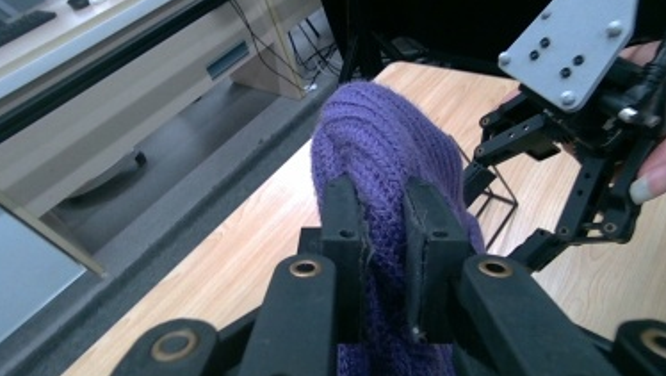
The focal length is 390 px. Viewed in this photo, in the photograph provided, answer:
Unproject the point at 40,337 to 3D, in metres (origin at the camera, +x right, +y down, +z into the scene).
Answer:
(-0.991, 0.506, 1.309)

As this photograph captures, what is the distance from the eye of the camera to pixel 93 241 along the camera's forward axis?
5.167 ft

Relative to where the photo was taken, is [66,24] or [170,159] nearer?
[66,24]

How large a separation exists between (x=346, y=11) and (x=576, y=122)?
149.7 cm

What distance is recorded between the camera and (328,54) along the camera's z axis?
208.7 centimetres

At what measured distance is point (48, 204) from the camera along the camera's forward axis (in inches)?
49.58

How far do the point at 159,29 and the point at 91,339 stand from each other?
3.273 feet

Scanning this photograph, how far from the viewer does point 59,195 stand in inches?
50.15

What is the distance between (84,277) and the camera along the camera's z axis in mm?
1418

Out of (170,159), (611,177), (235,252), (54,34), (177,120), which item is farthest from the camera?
(177,120)

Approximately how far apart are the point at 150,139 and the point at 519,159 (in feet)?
6.25

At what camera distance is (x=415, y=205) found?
0.289 ft

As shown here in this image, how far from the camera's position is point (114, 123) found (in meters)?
1.32

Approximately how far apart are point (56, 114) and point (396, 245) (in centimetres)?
141.3

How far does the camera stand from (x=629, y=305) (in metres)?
0.38

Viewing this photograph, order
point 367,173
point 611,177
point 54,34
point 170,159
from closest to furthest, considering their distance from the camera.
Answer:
point 367,173 < point 611,177 < point 54,34 < point 170,159

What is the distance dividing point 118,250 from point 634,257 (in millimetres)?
1603

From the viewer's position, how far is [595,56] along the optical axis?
0.17m

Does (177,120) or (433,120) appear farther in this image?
(177,120)

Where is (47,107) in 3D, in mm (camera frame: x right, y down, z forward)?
(-657, -184, 887)

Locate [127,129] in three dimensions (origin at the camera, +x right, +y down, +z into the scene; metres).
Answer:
(-0.724, -0.207, 1.360)

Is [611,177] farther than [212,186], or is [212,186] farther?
[212,186]

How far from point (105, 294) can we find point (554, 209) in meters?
1.44
